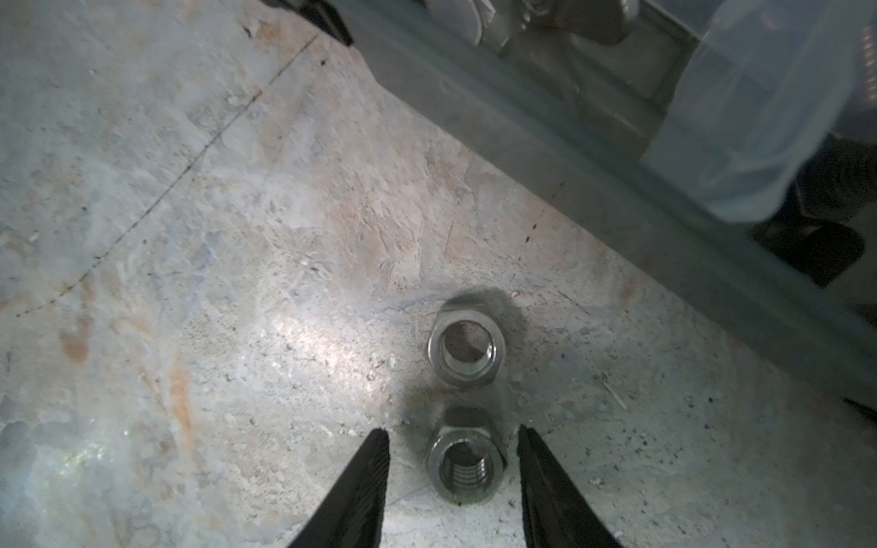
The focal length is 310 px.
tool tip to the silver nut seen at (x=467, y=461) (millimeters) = 13
